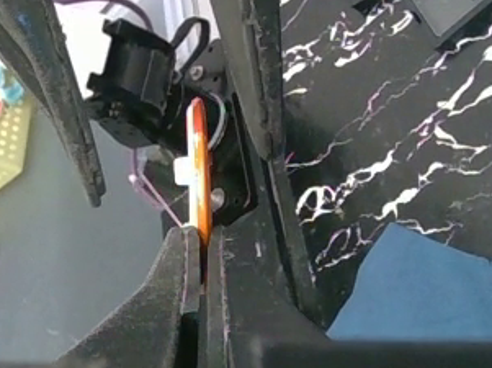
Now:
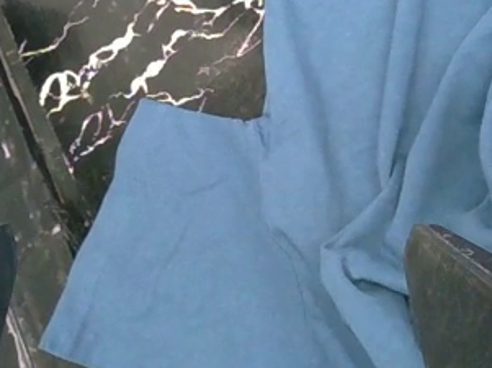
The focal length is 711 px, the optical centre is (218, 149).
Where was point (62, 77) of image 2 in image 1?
[320, 191]
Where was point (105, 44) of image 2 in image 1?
[364, 166]
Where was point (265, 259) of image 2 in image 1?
out of view
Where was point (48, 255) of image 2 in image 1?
hidden
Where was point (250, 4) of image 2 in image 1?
out of view
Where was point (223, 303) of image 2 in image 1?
out of view
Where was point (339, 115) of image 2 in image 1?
out of view
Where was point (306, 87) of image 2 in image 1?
out of view
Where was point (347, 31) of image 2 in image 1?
out of view
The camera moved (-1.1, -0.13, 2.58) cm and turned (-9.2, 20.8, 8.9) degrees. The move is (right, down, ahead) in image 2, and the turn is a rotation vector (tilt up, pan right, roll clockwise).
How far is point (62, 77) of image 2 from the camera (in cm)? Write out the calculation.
In image 1: (320, 191)
Lens distortion: small
Corrected for the turn = (320, 191) rotated by (9.2, -20.8, -8.9) degrees = (55, 79)
Shift in x = 55 - 62 = -7 px, too small to triangulate
Depth by eye: about 49.6 cm
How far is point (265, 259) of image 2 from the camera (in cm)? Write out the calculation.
In image 1: out of view, so can't triangulate
Depth by eye: about 39.9 cm
